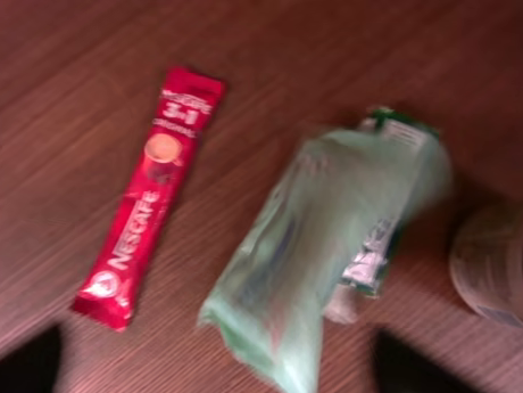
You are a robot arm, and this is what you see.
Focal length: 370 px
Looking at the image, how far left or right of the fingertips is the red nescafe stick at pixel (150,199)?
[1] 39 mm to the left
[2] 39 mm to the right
1

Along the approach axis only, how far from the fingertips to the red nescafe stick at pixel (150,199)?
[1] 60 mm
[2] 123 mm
2

